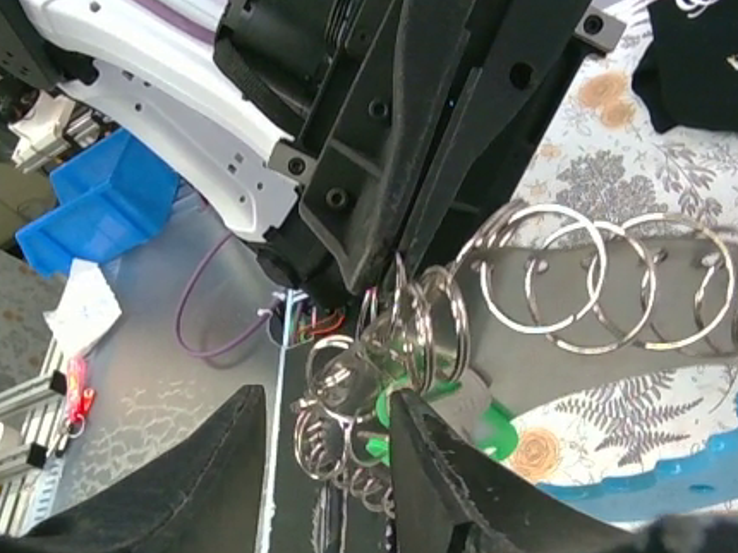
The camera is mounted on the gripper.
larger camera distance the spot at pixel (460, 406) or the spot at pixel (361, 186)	the spot at pixel (361, 186)
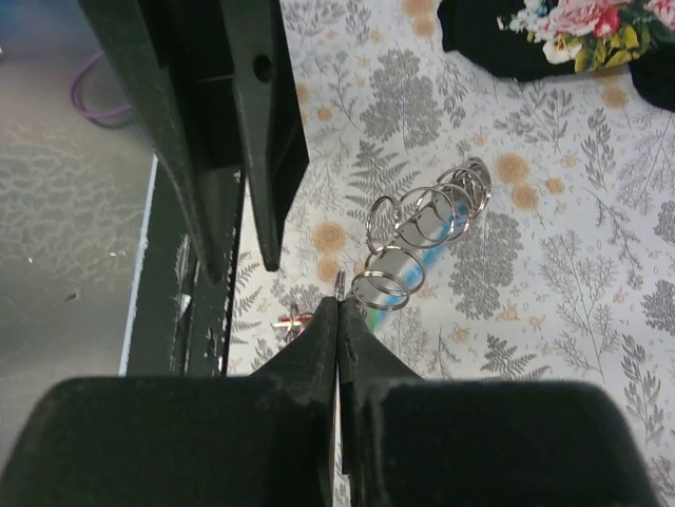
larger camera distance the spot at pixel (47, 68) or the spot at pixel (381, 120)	the spot at pixel (47, 68)
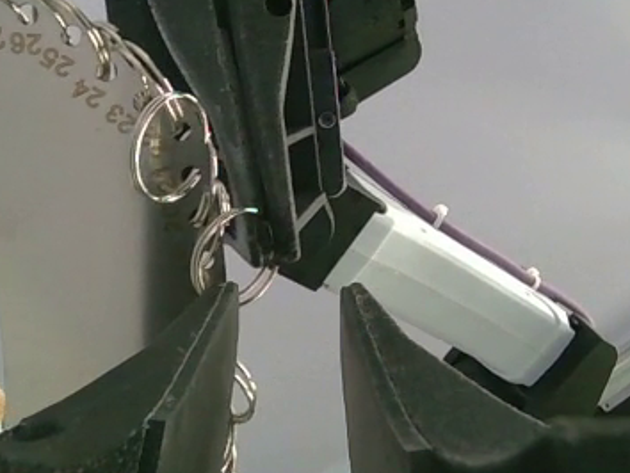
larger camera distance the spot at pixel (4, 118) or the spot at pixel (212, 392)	the spot at pixel (4, 118)
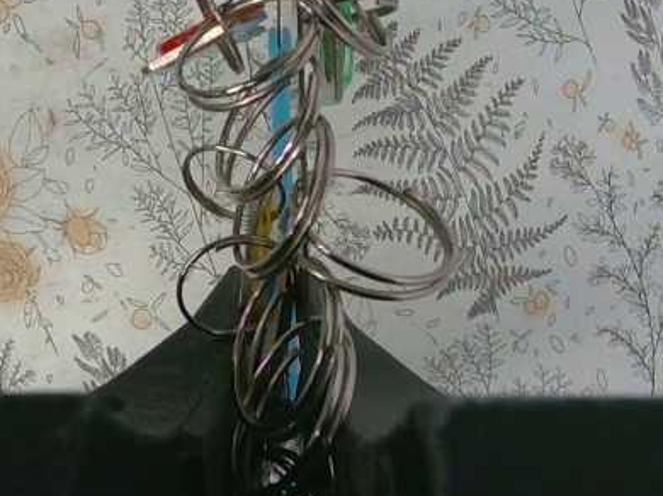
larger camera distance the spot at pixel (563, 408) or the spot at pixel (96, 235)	the spot at pixel (96, 235)
